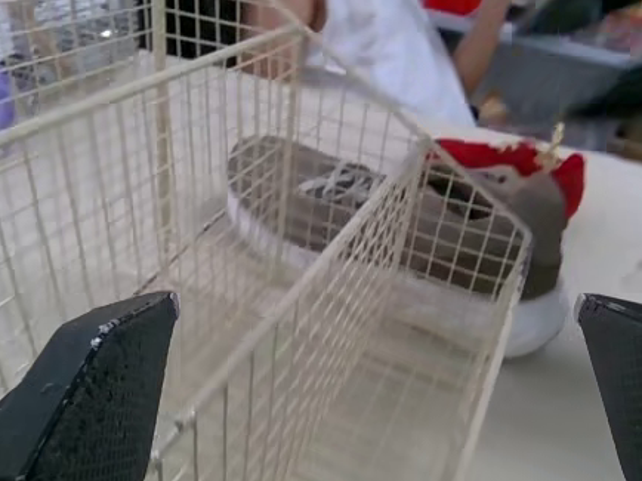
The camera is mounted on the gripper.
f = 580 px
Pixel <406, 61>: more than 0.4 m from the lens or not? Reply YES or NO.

YES

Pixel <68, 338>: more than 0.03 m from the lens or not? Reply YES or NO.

YES

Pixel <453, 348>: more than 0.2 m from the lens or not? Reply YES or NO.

YES

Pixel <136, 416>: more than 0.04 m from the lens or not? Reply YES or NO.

YES

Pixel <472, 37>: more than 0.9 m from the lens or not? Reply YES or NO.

YES

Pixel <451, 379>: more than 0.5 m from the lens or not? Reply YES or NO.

NO

